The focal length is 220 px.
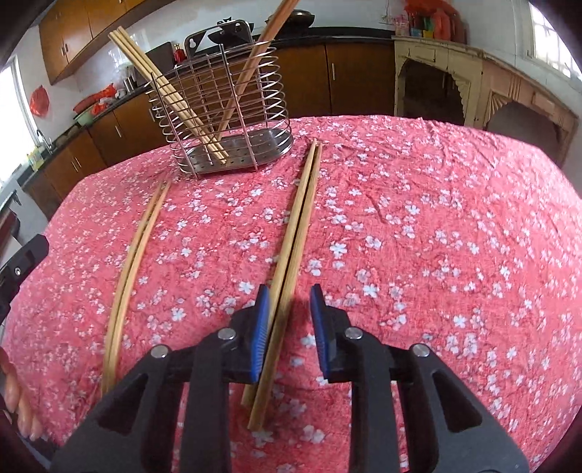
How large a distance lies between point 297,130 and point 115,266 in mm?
264

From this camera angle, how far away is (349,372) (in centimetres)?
6.4

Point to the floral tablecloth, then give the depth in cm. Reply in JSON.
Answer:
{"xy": [436, 236], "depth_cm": 13.8}

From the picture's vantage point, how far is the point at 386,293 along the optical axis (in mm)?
120

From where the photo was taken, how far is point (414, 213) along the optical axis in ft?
0.512

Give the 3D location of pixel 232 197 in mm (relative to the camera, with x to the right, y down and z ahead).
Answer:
(-52, -37, 196)

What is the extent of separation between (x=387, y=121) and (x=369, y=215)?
0.662ft

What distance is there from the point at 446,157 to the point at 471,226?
0.111m

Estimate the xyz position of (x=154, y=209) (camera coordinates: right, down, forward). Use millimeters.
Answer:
(-140, -29, 200)

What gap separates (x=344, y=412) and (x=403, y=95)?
1341 mm

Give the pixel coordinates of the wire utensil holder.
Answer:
(232, 109)

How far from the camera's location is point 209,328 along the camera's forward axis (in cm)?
12.1

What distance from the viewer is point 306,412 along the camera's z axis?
0.278 ft

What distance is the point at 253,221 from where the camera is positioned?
17.2cm

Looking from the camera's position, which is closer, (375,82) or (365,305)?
(365,305)

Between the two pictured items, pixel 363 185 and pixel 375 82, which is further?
pixel 375 82

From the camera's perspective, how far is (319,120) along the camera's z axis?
28.4 centimetres

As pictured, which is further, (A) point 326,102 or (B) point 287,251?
(A) point 326,102

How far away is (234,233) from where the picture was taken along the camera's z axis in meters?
0.167
